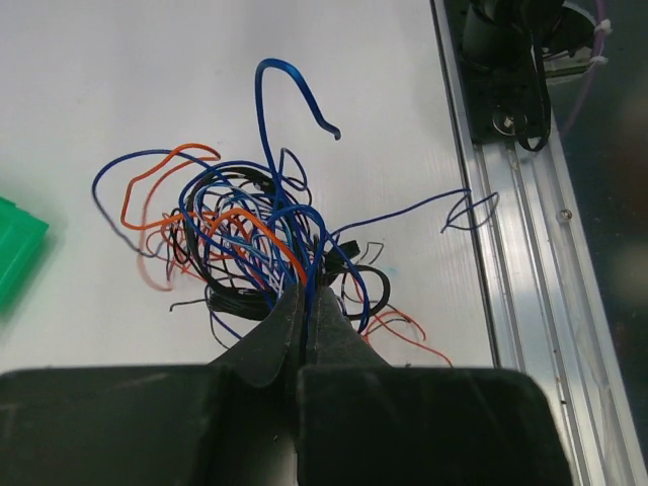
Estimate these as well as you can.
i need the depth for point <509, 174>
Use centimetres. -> 36.4
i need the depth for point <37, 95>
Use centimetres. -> 47.4
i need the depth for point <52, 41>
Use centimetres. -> 49.5
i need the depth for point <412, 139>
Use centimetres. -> 38.8
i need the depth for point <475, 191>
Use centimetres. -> 36.5
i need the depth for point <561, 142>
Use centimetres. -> 36.9
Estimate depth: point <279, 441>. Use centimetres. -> 6.1
